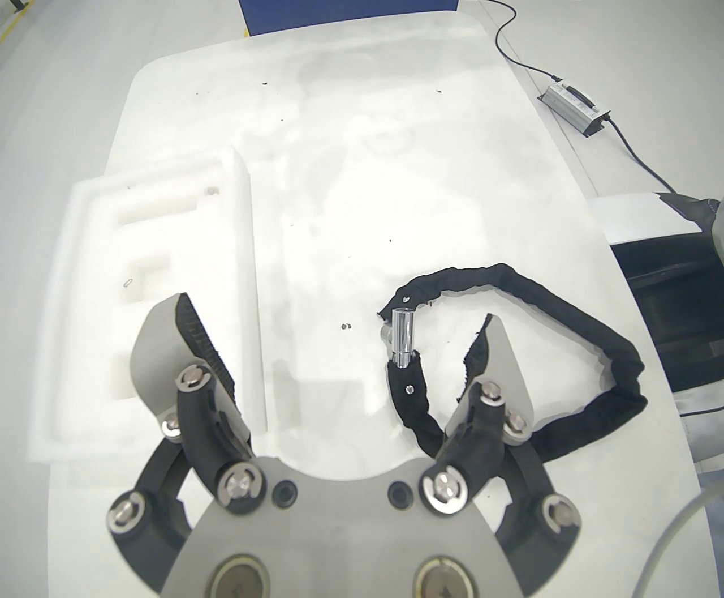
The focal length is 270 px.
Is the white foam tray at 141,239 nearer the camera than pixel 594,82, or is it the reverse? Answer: the white foam tray at 141,239
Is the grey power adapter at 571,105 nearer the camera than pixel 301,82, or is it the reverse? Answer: pixel 301,82
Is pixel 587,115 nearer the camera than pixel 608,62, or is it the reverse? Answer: pixel 587,115
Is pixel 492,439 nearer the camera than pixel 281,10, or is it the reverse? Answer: pixel 492,439
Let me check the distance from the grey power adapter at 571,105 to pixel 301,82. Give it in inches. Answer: about 51.9 inches
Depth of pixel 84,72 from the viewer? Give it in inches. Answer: about 58.2 inches
